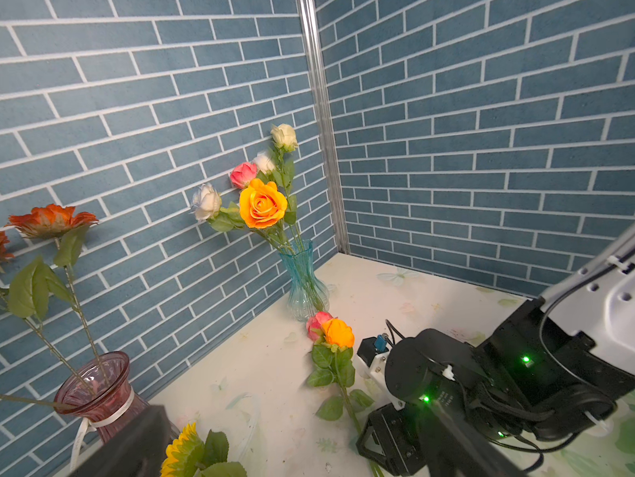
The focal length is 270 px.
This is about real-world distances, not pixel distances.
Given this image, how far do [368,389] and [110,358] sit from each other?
1.457 feet

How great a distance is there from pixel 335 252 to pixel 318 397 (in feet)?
1.870

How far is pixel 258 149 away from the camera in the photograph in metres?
0.735

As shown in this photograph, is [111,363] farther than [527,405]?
Yes

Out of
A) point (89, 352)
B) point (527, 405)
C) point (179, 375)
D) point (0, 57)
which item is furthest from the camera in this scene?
point (179, 375)

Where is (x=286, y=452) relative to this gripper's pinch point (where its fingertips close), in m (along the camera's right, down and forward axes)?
(-0.043, 0.275, 0.329)

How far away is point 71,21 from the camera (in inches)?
16.49

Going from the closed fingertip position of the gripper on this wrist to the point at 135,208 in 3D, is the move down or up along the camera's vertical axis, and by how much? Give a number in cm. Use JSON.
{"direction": "up", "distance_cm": 11.2}

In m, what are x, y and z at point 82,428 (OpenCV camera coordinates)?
(-0.343, 0.259, 0.342)

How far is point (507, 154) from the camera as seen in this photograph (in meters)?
0.615

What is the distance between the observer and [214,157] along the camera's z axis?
634 millimetres

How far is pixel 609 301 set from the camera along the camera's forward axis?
211 millimetres

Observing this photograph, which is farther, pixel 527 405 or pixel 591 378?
pixel 527 405

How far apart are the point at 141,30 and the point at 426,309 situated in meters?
0.806

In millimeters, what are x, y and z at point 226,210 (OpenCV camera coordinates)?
(-190, -51, 536)

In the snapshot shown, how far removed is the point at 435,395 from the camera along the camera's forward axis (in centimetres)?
23.0

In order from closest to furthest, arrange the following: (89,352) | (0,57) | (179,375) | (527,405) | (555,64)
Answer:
(527,405), (0,57), (89,352), (555,64), (179,375)

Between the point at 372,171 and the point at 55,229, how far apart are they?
74.5cm

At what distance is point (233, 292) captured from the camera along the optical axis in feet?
2.371

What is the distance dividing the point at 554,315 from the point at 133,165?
0.650 m

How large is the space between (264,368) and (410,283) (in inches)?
17.38

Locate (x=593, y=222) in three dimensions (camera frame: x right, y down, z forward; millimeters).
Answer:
(526, -27, 568)

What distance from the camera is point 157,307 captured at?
0.564 m

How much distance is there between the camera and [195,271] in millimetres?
626

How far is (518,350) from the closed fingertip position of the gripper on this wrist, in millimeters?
247

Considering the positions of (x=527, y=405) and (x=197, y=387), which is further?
(x=197, y=387)

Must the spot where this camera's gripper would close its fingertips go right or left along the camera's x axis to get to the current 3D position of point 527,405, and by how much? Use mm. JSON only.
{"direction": "right", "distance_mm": 185}
